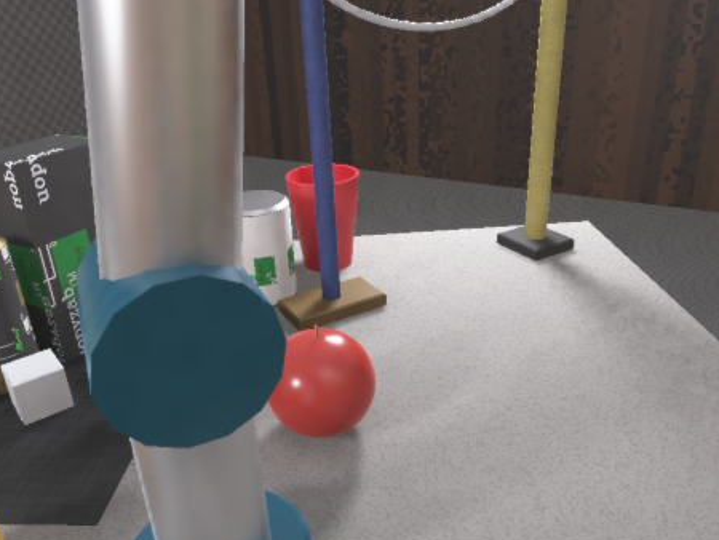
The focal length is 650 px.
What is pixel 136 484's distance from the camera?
453 mm

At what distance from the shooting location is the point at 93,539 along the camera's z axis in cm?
41.0

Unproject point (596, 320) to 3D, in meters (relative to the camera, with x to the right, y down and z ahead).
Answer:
(0.231, 0.049, 0.635)

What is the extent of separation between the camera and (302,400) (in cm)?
45.1

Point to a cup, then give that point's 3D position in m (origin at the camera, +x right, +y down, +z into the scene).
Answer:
(307, 213), at (-0.058, -0.063, 0.725)

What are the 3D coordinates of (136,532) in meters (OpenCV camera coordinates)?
(-0.144, 0.170, 0.414)

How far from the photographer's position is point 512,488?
0.437m

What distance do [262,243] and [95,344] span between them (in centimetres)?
41.4

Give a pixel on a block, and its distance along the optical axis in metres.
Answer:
[37, 385], 0.514 metres

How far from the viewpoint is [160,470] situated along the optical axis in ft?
0.974

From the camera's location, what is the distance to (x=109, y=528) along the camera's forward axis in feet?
1.372

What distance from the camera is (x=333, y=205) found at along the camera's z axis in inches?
24.59

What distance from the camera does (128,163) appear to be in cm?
23.9

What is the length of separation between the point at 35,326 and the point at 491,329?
431 millimetres

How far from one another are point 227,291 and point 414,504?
9.57 inches

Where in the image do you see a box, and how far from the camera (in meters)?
(42,227), 0.556 meters
